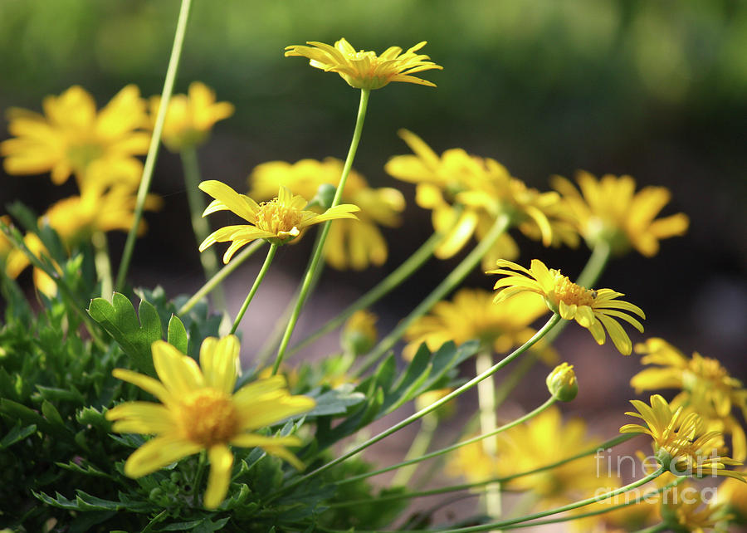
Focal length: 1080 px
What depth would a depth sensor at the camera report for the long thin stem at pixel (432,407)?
roughly 29.7 centimeters
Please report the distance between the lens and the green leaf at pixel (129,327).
roughly 30.2 centimeters
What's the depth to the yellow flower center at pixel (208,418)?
roughly 26.3 centimeters
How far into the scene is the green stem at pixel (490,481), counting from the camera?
roughly 34.5 centimeters
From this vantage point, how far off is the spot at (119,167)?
roughly 49.9 centimeters
